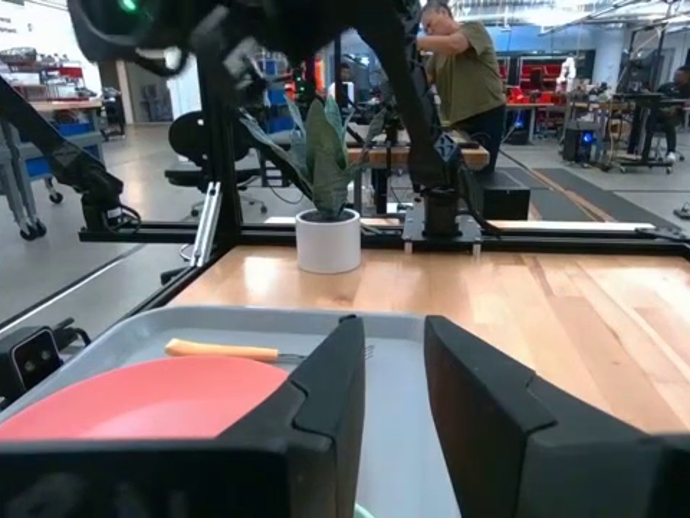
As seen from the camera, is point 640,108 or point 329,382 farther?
point 640,108

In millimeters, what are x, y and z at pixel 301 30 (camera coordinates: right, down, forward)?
(-29, -152, 314)

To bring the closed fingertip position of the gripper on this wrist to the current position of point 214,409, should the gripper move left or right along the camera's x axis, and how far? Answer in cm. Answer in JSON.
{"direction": "left", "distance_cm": 11.7}

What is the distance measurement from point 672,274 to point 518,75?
4916 millimetres

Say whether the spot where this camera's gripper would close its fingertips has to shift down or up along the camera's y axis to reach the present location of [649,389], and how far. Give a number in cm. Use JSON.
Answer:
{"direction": "down", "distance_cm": 9.2}

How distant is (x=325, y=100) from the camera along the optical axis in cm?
60.1

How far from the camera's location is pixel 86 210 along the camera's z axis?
831 mm

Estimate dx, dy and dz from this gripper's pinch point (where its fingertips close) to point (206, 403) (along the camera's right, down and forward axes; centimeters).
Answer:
(-12.5, 9.8, 27.2)

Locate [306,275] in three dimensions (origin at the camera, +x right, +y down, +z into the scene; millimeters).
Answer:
(-53, 23, 667)

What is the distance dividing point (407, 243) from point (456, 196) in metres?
0.107

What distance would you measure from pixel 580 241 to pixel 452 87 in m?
1.779

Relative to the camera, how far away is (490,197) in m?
2.496

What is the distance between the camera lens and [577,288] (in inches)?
23.45

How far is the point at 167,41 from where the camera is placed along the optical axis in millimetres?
339

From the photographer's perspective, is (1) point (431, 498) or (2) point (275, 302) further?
(2) point (275, 302)

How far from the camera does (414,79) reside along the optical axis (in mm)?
600

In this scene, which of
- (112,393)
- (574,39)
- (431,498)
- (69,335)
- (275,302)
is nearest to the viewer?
(431,498)

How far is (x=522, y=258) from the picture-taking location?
0.709 m

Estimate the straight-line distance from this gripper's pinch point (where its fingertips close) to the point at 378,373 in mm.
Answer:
329

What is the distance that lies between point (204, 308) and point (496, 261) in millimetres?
430

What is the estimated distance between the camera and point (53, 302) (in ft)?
8.555

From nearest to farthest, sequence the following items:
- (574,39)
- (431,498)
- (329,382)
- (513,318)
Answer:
(329,382) → (431,498) → (513,318) → (574,39)

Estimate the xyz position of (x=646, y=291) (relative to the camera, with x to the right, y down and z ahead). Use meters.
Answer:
(0.381, 0.041, 0.579)

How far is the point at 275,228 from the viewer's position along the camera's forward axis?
841 mm

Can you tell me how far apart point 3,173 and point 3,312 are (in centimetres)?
160.6

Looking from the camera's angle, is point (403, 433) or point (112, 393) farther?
point (112, 393)

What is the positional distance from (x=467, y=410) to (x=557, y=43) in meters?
5.665
